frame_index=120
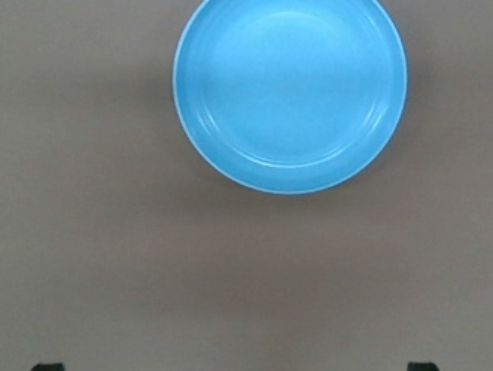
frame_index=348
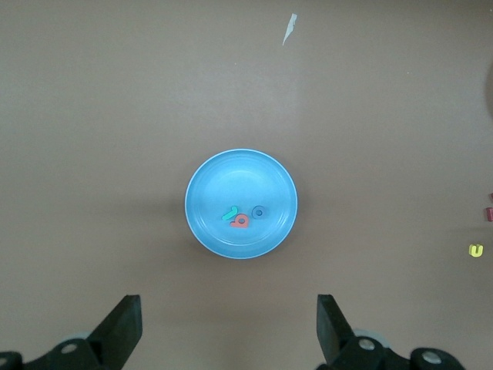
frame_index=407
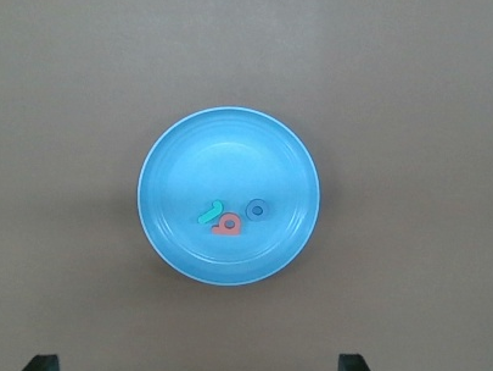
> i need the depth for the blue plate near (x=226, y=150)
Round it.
52cm
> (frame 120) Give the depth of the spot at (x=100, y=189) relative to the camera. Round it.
55cm
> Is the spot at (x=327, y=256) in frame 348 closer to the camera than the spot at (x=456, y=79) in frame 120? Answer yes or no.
No
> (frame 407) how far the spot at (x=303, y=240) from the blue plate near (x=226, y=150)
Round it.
13cm
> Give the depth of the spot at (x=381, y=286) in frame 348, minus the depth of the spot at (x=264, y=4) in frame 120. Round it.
12cm
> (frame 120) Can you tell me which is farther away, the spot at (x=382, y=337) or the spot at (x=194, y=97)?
The spot at (x=382, y=337)
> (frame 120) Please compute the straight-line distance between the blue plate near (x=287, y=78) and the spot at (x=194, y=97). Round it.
8cm
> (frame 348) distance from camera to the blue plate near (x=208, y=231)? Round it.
54cm
